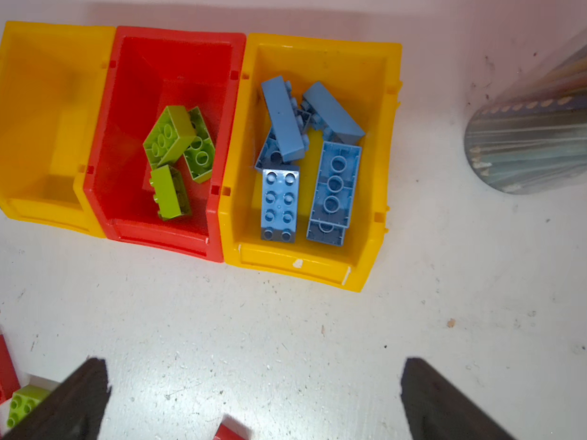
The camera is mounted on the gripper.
Query: If someone assumed the lime green brick at (172, 134) was exactly as large as the yellow bin at (358, 69), would they overestimate or underestimate the size of the lime green brick at (172, 134)?
Result: overestimate
Query: If claim one is that the lime green brick at (172, 134) is narrower than the yellow bin at (358, 69) and claim two is that the lime green brick at (172, 134) is wider than the yellow bin at (358, 69), which is mistaken, claim two or claim one?
Result: claim two
